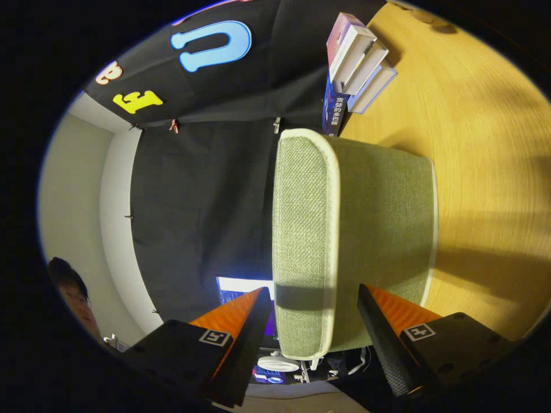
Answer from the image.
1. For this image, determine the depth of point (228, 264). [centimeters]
The camera is 109.8cm from point (228, 264).
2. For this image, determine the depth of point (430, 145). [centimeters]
The camera is 15.8cm from point (430, 145).
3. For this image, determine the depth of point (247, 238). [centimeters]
The camera is 108.5cm from point (247, 238).
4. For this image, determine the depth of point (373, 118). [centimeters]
The camera is 30.2cm from point (373, 118).
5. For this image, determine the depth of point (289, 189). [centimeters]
The camera is 15.0cm from point (289, 189).
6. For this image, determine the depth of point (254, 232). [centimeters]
The camera is 108.0cm from point (254, 232).
